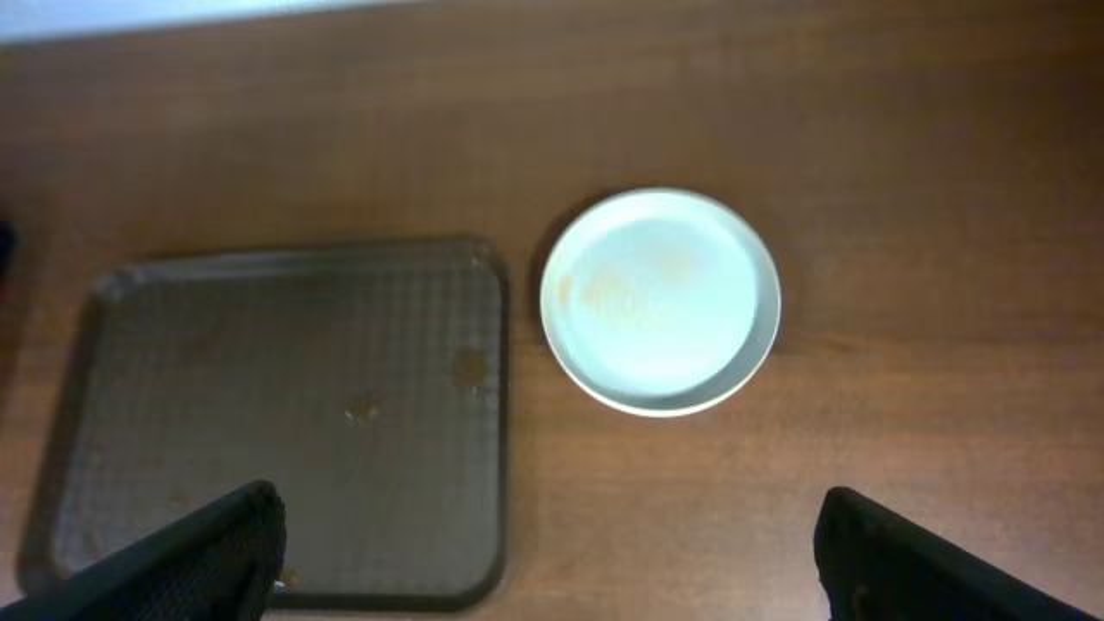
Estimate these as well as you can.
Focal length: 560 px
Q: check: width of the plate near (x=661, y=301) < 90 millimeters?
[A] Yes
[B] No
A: B
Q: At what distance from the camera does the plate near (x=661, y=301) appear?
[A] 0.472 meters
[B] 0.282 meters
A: A
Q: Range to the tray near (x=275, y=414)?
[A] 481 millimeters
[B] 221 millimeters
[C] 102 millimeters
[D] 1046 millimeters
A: A
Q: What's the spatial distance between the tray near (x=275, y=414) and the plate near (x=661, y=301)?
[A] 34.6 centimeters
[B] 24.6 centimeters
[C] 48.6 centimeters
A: A
